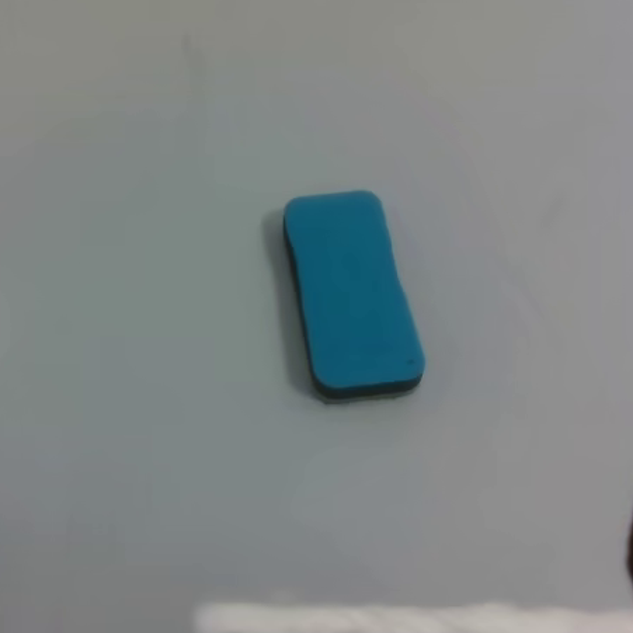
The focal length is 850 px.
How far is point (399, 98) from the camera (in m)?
0.45
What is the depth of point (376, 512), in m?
0.36
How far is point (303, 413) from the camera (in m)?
0.38
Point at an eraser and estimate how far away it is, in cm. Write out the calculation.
Position in the image: (351, 294)
Edges: (298, 304), (401, 285)
Span in pixels = √((401 − 298)² + (304 − 285)²) = 105 px
Actual span ≈ 4.7 cm
Depth = focal length × actual span / span in pixels = 850 × 4.7 / 105 = 38.0 cm
